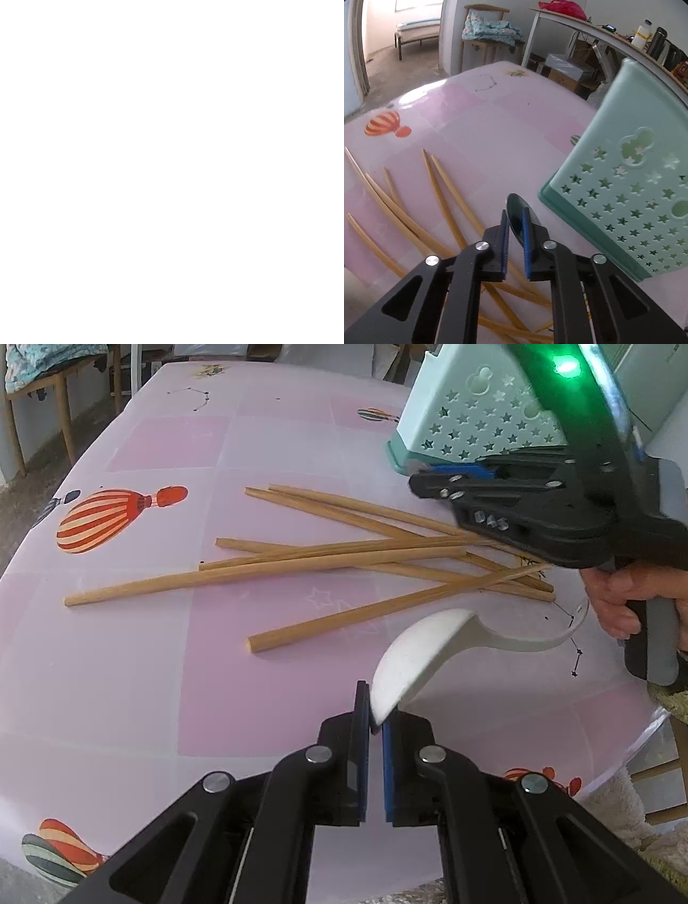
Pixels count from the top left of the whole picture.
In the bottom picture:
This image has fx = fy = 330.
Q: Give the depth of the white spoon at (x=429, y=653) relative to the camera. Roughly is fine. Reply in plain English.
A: The distance from the camera to the white spoon at (x=429, y=653) is 4 inches.
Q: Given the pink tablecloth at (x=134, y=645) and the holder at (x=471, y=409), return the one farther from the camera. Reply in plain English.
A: Between the pink tablecloth at (x=134, y=645) and the holder at (x=471, y=409), the more distant from the lens is the holder.
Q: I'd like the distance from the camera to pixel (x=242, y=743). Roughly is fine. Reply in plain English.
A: From the viewpoint of this photo, pixel (x=242, y=743) is 5 inches away.
